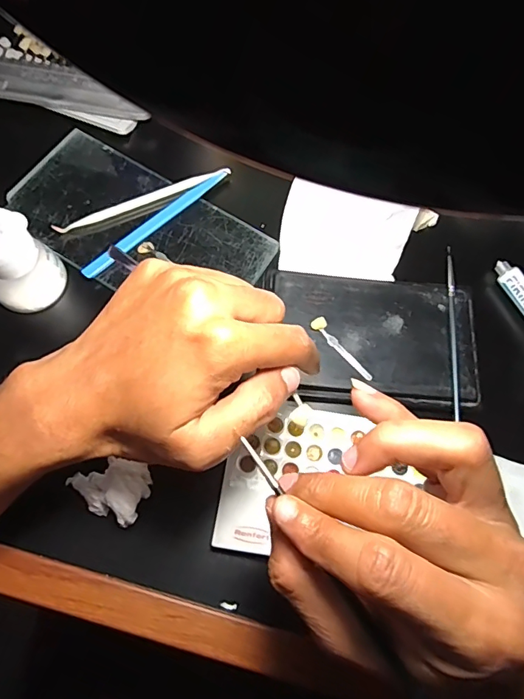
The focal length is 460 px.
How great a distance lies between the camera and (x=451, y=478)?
17.0cm

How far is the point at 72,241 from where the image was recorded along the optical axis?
0.353 meters

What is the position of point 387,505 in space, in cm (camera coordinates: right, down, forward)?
(4.5, 5.5, 16.5)

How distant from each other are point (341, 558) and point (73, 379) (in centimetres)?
14.0

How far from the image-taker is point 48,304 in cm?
33.6

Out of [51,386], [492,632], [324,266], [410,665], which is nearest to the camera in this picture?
[492,632]

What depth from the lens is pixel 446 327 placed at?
1.082 ft

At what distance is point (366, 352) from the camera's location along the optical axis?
32.2cm

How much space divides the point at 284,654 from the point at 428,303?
0.804 ft

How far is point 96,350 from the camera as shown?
21.8cm

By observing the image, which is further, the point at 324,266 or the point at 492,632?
the point at 324,266

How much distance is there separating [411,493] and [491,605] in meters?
0.041

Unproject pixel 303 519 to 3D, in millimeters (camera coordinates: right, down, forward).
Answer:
(16, 65, 178)

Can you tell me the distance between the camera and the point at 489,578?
159mm

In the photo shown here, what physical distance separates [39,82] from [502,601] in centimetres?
46.5

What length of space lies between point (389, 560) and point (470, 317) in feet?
0.775

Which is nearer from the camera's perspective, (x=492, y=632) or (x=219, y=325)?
(x=492, y=632)

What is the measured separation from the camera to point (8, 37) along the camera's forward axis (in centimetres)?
40.1

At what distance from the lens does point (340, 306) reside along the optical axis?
33.2 centimetres

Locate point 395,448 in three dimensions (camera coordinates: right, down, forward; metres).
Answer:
(0.050, 0.037, 0.173)

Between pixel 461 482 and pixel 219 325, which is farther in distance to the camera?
pixel 219 325

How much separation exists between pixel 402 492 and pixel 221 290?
11.4 centimetres

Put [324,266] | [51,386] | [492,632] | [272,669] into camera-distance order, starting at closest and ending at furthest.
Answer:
[492,632] < [51,386] < [272,669] < [324,266]
